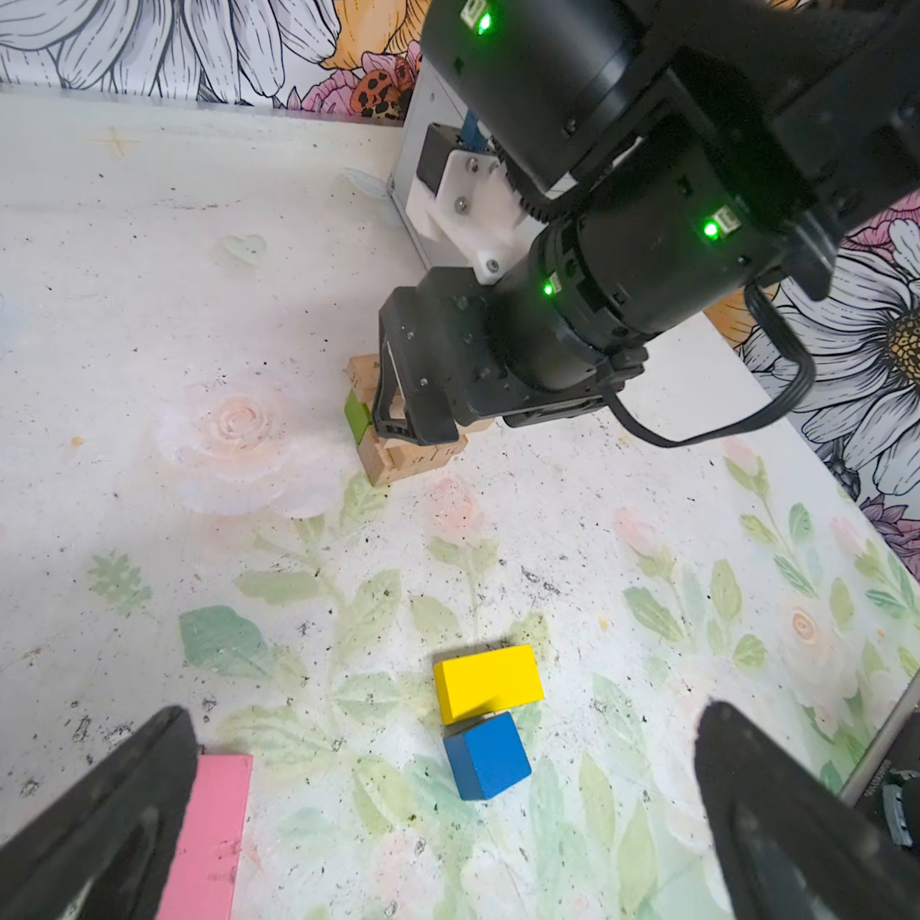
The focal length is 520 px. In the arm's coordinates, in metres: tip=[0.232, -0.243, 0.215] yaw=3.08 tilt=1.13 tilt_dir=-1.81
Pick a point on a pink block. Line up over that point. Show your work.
Pink block: at (211, 829)
Going straight down, the gripper lands at: (292, 808)
Gap right in the picture ≈ -0.035 m
Gap up in the picture ≈ -0.008 m
Picture right, in the arm's axes = (cos(yaw), sin(yaw)) = (cos(3.08), sin(3.08)) = (-0.998, 0.062)
Picture up, in the arm's axes = (-sin(yaw), cos(yaw)) = (-0.062, -0.998)
Move = gap right × picture right + gap up × picture up = -0.035 × (-0.998, 0.062) + (-0.008) × (-0.062, -0.998) = (0.035, 0.006) m
Goal = tip + move = (0.232, -0.243) + (0.035, 0.006) = (0.267, -0.237) m
Length of the move = √(0.035² + 0.006²) = 0.036 m
Lined up to begin with (within 0.02 m)? 0.036 ≥ 0.02, so no
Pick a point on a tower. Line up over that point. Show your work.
Tower: at (409, 465)
Going straight down, the gripper lands at: (292, 808)
Gap right in the picture ≈ 0.038 m
Gap up in the picture ≈ 0.168 m
Picture right, in the arm's axes = (cos(yaw), sin(yaw)) = (cos(3.08), sin(3.08)) = (-0.998, 0.062)
Picture up, in the arm's axes = (-sin(yaw), cos(yaw)) = (-0.062, -0.998)
Move = gap right × picture right + gap up × picture up = 0.038 × (-0.998, 0.062) + 0.168 × (-0.062, -0.998) = (-0.048, -0.165) m
Goal = tip + move = (0.232, -0.243) + (-0.048, -0.165) = (0.184, -0.408) m
Length of the move = √((-0.048)² + (-0.165)²) = 0.172 m
Lined up to begin with (within 0.02 m)? 0.172 ≥ 0.02, so no
